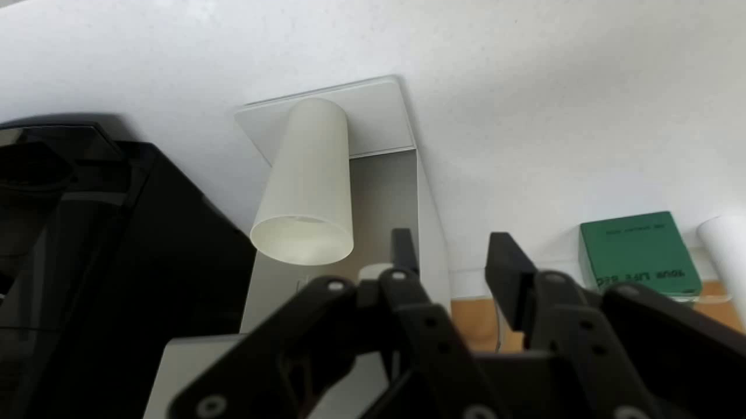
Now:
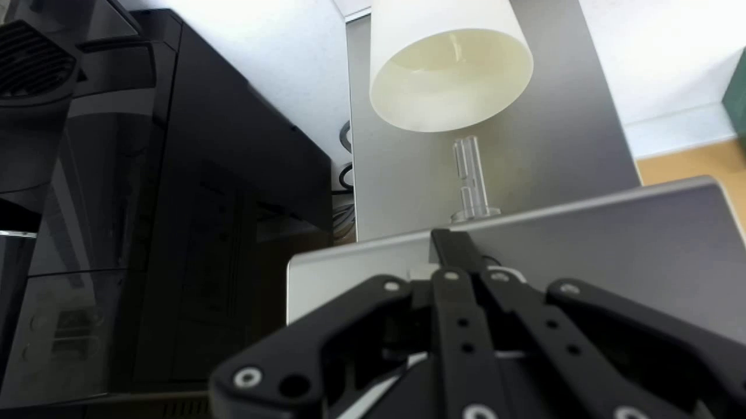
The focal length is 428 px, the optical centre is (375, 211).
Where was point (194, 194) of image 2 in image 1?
[133, 279]
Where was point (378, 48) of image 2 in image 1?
[260, 213]
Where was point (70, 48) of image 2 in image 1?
[71, 161]
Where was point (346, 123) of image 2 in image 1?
hidden
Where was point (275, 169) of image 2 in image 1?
[211, 264]
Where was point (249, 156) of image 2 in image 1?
[189, 252]
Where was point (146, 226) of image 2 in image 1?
[87, 300]
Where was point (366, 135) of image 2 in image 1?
[265, 256]
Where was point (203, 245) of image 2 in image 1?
[129, 320]
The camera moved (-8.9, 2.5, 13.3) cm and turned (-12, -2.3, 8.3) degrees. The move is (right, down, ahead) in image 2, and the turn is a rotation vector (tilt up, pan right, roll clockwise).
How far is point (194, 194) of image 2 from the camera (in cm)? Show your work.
In image 1: (133, 279)
Lens distortion: small
With the camera's turn undone = (133, 279) rotated by (12, 2.3, -8.3) degrees = (165, 220)
Disparity in x = 165 − 194 = -29 px
Pixels from centre = 165 − 375 = -210 px
Depth = (focal length × move right − pixels from centre × move ahead) / disparity = (428 × (-8.9) − (-210) × 13.3) / (-29) = (-3809.2 − (-2793)) / (-29) = -1016.2 / (-29) = 35.0 cm
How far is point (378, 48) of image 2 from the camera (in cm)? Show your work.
In image 1: (260, 213)
Lens distortion: small
With the camera's turn undone = (260, 213) rotated by (12, 2.3, -8.3) degrees = (271, 139)
Disparity in x = 271 − 378 = -107 px
Pixels from centre = 271 − 375 = -104 px
Depth = (focal length × move right − pixels from centre × move ahead) / disparity = (428 × (-8.9) − (-104) × 13.3) / (-107) = (-3809.2 − (-1383.2)) / (-107) = -2426 / (-107) = 22.7 cm
